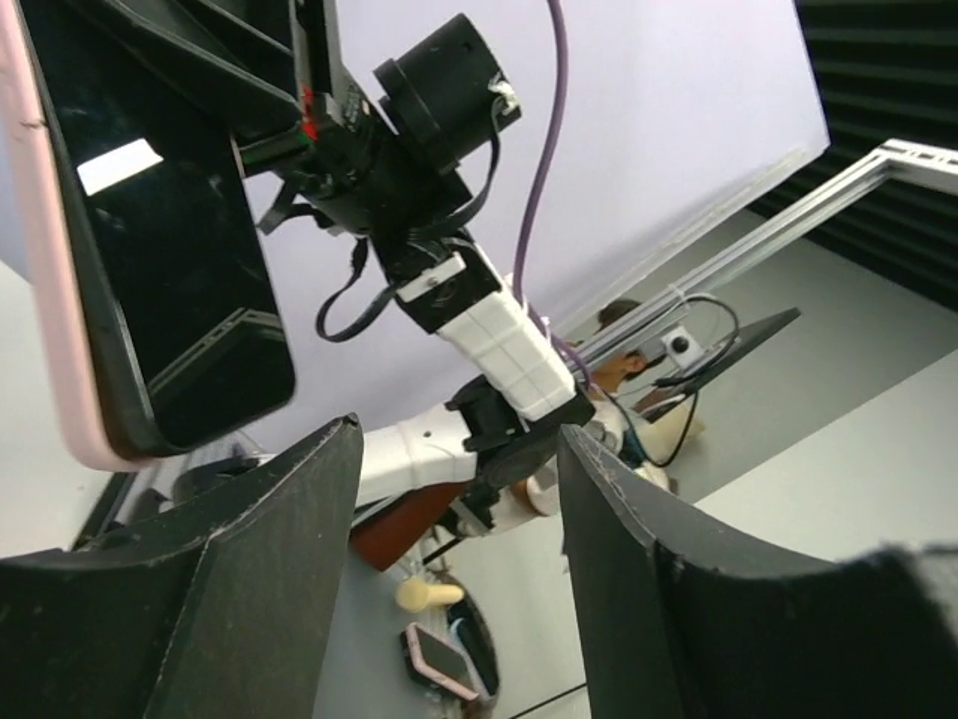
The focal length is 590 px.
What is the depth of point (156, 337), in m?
0.146
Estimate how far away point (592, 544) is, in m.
0.104
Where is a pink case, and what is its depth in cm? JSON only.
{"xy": [32, 153], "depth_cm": 12.7}
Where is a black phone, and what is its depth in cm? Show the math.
Position in the image: (184, 328)
Opposite edges: (130, 55), (208, 441)
Span in the image = √((208 - 130)² + (441 - 55)²) = 394 px
Real span ≈ 10.5 cm
Distance = focal length × real span / span in the image = 590 × 10.5 / 394 = 15.7 cm
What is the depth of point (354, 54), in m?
0.642
